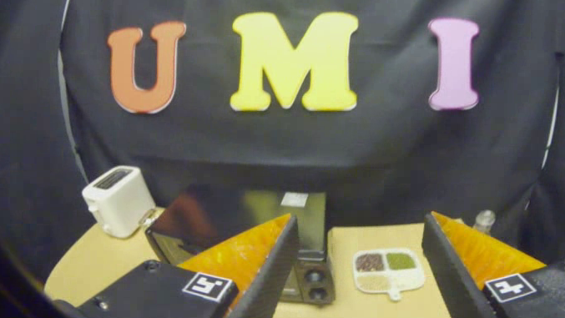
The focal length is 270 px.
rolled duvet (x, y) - Not found.
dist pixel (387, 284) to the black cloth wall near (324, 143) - 45.9 centimetres.
